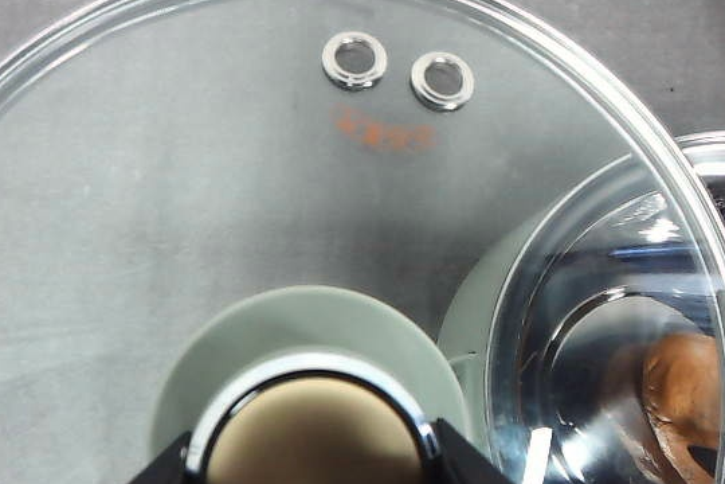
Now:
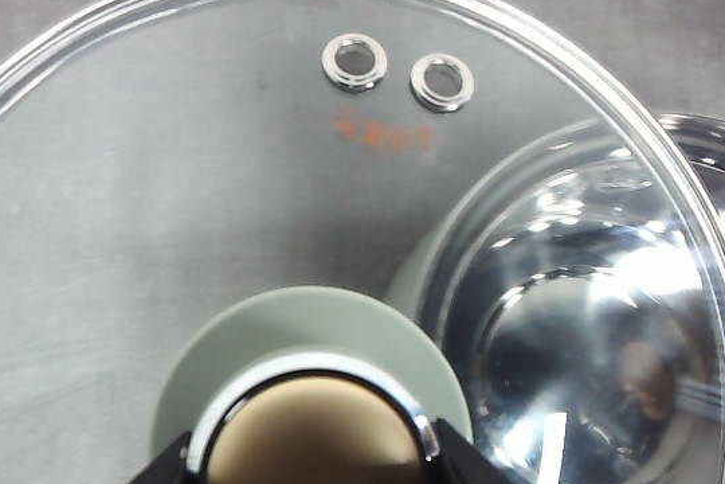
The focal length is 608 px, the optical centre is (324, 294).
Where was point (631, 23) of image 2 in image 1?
[718, 40]
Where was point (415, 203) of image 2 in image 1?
[484, 209]
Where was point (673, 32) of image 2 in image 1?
out of view
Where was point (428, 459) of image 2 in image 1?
on the gripper
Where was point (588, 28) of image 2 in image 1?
[674, 43]
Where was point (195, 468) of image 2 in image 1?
on the gripper
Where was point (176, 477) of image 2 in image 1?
on the gripper
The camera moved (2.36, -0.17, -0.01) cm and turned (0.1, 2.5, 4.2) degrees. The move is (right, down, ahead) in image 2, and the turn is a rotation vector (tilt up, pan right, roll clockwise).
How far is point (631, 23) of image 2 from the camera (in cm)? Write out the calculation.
In image 1: (718, 40)
Lens distortion: small
Corrected for the turn = (718, 40) rotated by (-0.1, -2.5, -4.2) degrees = (662, 21)
Parallax in x = 662 - 631 = 31 px
Pixels from centre = 662 - 324 = 338 px
Depth = (focal length × move right - pixels from centre × move ahead) / parallax = (608 × 2.36 - 338 × (-0.01)) / 31 = (1434.88 - (-3.38)) / 31 = 1438.26 / 31 = 46.4 cm
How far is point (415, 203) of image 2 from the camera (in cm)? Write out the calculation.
In image 1: (484, 209)
Lens distortion: small
Corrected for the turn = (484, 209) rotated by (-0.1, -2.5, -4.2) degrees = (449, 201)
Parallax in x = 449 - 415 = 34 px
Pixels from centre = 449 - 324 = 125 px
Depth = (focal length × move right - pixels from centre × move ahead) / parallax = (608 × 2.36 - 125 × (-0.01)) / 34 = (1434.88 - (-1.25)) / 34 = 1436.13 / 34 = 42.2 cm
